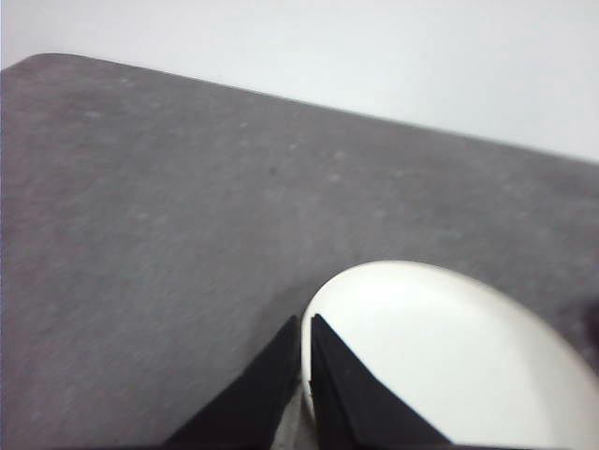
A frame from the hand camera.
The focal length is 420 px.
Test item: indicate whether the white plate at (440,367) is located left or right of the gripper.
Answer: right
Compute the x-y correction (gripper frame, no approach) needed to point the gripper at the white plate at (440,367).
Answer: right: 9.2 centimeters, down: 12.5 centimeters
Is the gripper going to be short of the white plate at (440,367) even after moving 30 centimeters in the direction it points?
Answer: no
